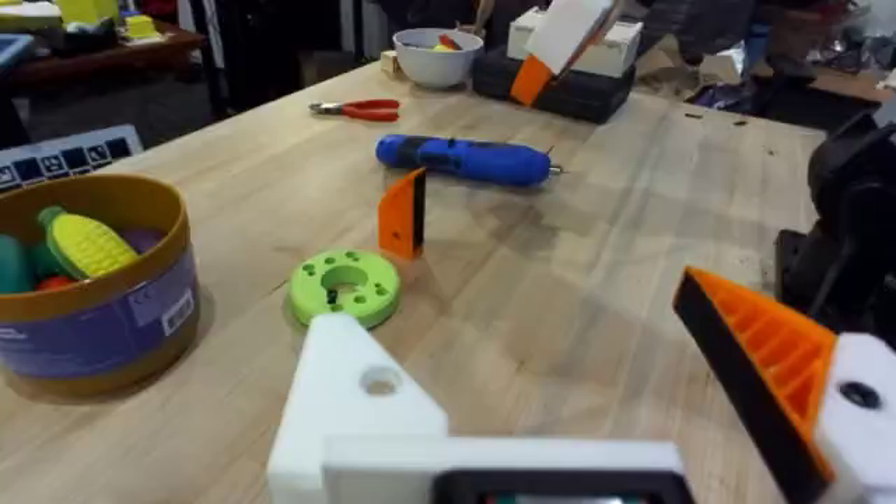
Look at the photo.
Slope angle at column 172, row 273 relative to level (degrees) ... 85
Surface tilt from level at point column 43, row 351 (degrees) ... 86
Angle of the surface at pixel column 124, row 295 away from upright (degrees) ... 3
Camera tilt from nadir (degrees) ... 55
